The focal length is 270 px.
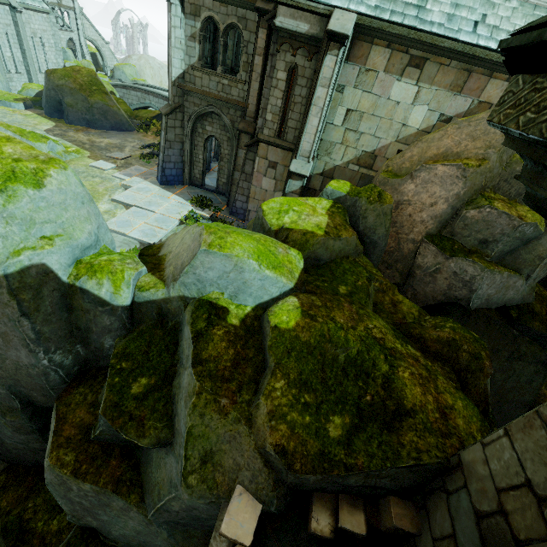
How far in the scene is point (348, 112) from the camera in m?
10.2

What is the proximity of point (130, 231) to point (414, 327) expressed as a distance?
11.0 m

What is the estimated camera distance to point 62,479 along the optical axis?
13.2 ft

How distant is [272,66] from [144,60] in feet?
243

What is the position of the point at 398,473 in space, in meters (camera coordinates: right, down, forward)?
(1.48, 2.36, 3.24)

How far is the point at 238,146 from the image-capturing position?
525 inches

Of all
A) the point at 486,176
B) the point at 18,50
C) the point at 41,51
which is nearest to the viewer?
the point at 486,176

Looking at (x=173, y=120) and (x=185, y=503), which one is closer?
(x=185, y=503)

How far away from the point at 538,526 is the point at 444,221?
7.69 meters

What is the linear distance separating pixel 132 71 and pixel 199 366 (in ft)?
157

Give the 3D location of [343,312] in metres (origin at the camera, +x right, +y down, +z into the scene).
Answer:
(1.22, 0.68, 4.78)

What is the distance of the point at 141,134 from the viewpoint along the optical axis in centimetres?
2220

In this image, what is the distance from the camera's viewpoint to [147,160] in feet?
59.2

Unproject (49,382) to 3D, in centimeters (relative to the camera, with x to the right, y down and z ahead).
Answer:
(-393, 191, 479)

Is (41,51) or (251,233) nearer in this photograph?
(251,233)

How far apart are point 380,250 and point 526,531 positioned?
6.64 m

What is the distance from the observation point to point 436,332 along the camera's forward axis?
5.46 m

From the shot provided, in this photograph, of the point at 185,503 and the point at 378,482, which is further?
the point at 185,503

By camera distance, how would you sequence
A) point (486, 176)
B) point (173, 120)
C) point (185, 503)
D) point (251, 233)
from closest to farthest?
point (185, 503), point (251, 233), point (486, 176), point (173, 120)

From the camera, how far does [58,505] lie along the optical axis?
6488mm

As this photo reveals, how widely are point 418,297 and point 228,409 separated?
293 inches

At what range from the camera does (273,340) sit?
4023mm

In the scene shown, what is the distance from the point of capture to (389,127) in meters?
10.2
